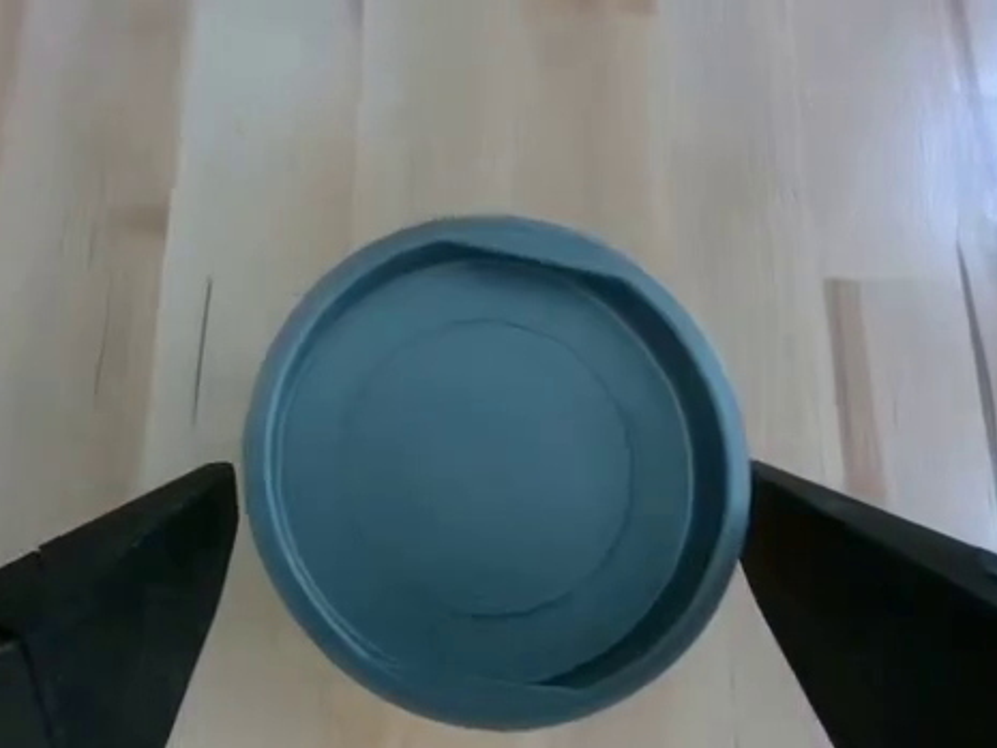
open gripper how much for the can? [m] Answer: 0.066
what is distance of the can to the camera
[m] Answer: 0.093
